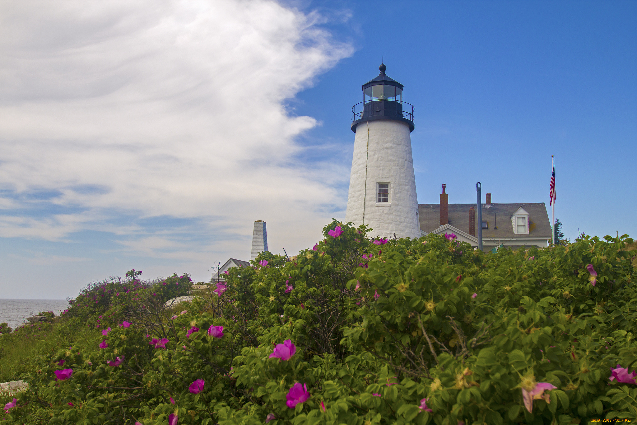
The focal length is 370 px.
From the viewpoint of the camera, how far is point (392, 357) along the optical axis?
2.94m

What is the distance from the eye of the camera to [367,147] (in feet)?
55.2

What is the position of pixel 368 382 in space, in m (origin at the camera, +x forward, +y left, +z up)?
(2.75, -0.37, -1.27)

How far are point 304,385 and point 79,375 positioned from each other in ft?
9.56

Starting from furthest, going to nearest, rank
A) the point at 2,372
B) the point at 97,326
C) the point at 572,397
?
the point at 97,326 → the point at 2,372 → the point at 572,397

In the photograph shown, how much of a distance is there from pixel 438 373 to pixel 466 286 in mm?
1042

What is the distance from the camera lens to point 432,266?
2828 mm

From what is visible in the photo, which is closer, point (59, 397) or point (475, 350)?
point (475, 350)

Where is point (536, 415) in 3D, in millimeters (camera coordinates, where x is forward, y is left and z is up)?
(1977, -1170, -1091)

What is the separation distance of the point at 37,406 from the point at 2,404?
2.43 metres

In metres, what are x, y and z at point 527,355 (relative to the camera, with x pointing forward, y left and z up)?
(1.86, -1.06, -0.72)

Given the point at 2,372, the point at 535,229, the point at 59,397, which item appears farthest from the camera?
the point at 535,229

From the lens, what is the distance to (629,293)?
12.9ft

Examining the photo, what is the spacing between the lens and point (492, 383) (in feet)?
6.07

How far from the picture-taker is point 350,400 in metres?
2.27

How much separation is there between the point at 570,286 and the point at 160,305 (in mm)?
11102

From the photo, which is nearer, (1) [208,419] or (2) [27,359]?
(1) [208,419]

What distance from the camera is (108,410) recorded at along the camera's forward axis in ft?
12.4

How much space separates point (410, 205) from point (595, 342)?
14274 mm

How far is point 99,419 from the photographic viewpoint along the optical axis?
3459mm

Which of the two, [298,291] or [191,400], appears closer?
[191,400]

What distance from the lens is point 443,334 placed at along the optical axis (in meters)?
2.77

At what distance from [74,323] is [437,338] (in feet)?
48.5
